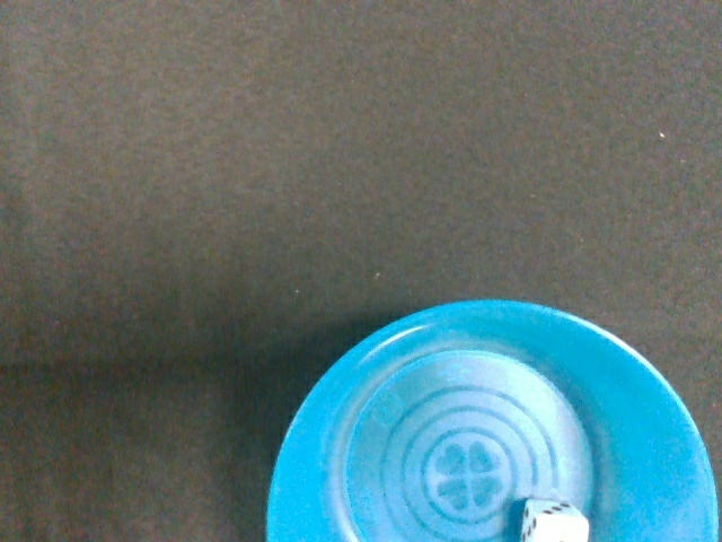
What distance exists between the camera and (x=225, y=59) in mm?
230

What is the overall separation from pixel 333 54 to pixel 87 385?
0.14 metres

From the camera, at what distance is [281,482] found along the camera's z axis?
187mm

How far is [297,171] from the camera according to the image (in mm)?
230

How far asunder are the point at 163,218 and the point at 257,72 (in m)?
0.06

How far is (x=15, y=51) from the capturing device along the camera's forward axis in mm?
232

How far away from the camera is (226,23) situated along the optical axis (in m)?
0.23

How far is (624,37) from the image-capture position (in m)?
0.23

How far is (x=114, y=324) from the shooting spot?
0.756ft

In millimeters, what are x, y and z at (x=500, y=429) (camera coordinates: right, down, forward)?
(45, 52, 227)

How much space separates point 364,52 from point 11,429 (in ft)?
0.56

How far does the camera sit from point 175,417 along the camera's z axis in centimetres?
23.0

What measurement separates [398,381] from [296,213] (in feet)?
0.21

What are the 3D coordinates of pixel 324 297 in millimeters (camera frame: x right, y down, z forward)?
(-13, 9, 229)

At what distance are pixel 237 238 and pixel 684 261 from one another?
0.15m

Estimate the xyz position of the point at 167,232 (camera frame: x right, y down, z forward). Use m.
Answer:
(-0.065, -0.013, 0.230)

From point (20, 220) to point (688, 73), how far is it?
226 millimetres

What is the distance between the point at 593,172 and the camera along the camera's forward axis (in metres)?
0.23
